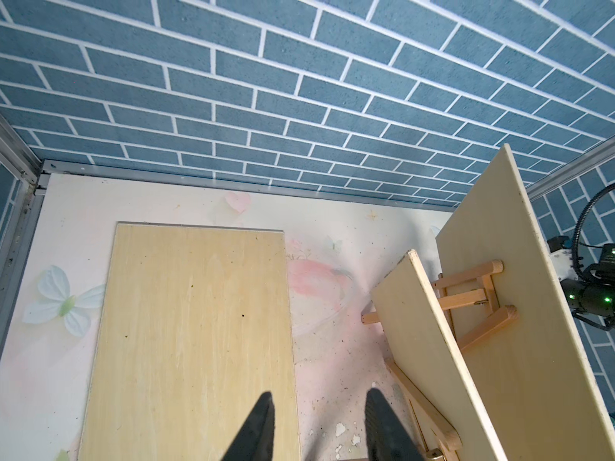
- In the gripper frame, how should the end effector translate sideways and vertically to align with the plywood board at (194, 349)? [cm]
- Left by 20.8 centimetres; down by 24.7 centimetres
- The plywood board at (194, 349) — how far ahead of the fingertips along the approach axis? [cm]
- 24.8 centimetres
